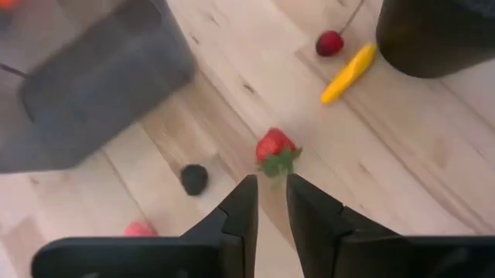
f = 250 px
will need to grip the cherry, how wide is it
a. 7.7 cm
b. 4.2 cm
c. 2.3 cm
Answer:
c. 2.3 cm
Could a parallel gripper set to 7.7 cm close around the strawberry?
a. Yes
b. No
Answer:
a. Yes
